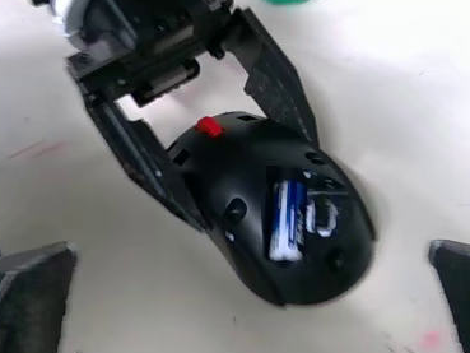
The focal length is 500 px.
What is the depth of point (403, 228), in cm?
21.0
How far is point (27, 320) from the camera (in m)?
0.075
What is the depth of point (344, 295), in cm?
19.6
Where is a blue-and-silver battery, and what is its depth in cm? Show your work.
Location: (288, 191)
Endpoints: (285, 260), (290, 179)
Size in the image = √((290 − 285)² + (260 − 179)²) = 81 px
Actual size ≈ 3.1 cm
Depth = focal length × actual size ÷ size in the image = 500 × 3.1 ÷ 81 = 19.1 cm
